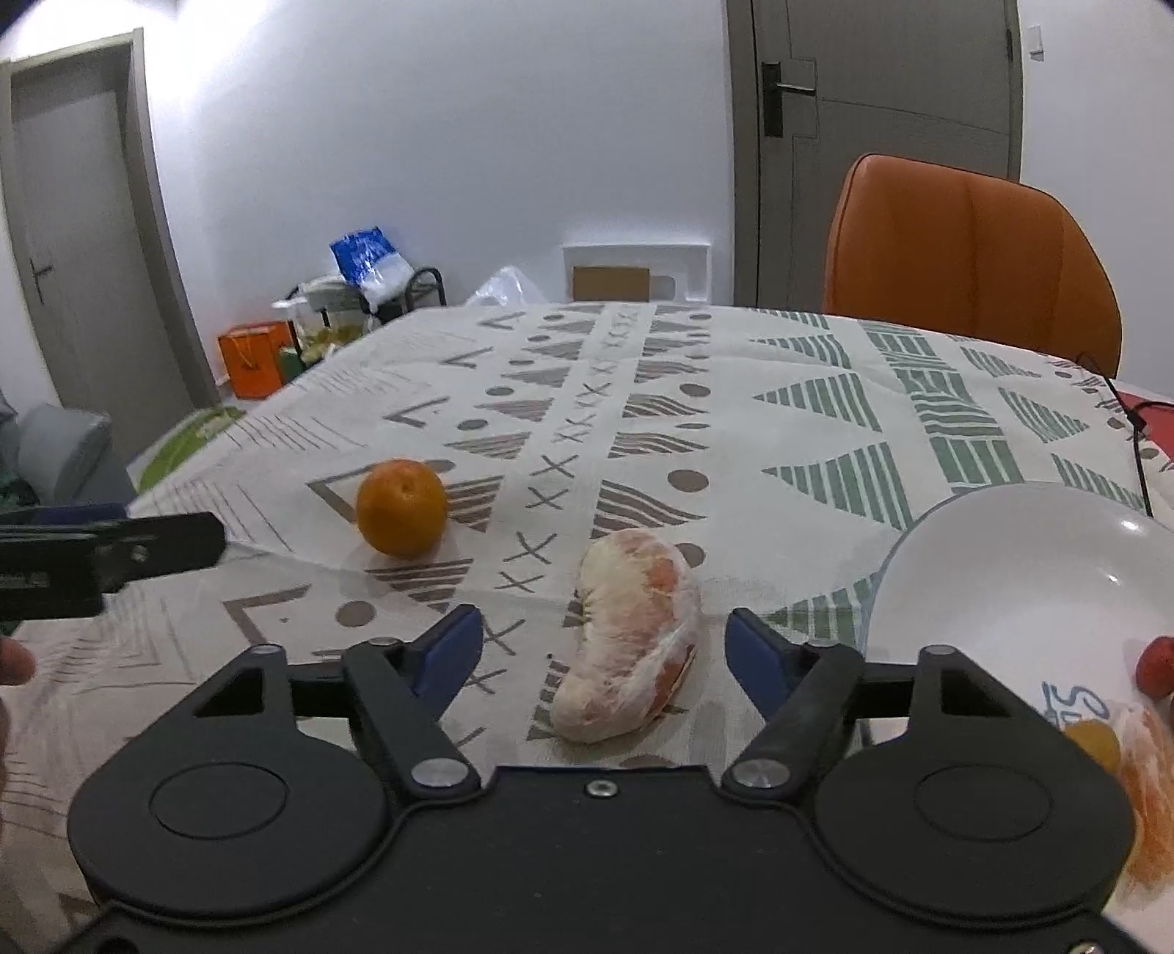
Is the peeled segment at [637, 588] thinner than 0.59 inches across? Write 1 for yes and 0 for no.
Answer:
0
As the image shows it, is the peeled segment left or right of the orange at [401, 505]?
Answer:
right
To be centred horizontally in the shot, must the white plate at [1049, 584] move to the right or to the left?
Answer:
left
